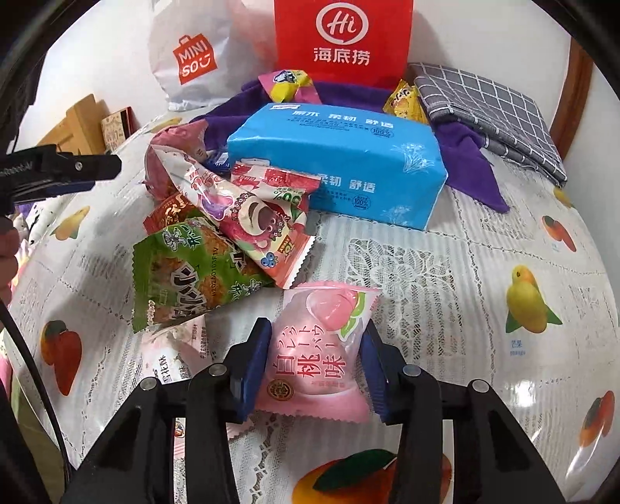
the green crinkled snack packet at 190,271–the purple cloth at 471,155 distance (centimetres): 26
the pink bear-print packet at 248,217 or the purple cloth at 471,155 in front: pink bear-print packet
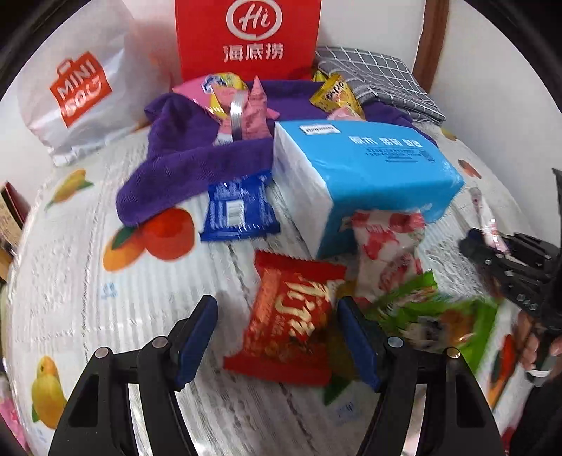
the blue tissue pack at 369,172–the strawberry-print packet at 390,253 distance (centimetres): 5
the spot at 316,373 or the blue packet at 239,210 in front: spot at 316,373
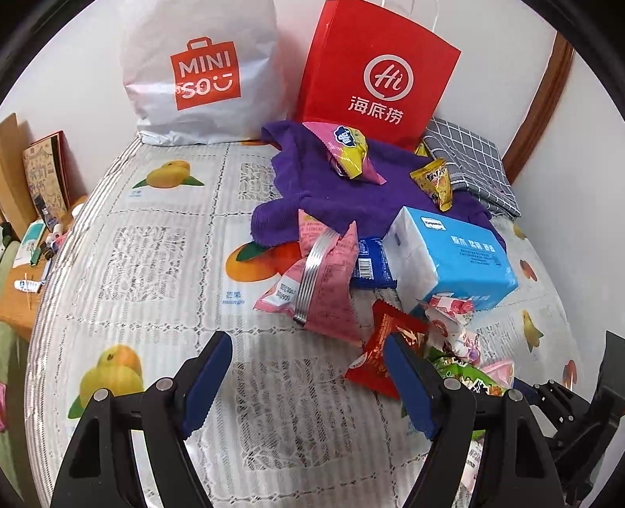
the red packet at 374,363–the spot at 141,208 distance (centimetres): 26
the red packet at 374,363 or the red paper bag at 377,72 in front: red packet
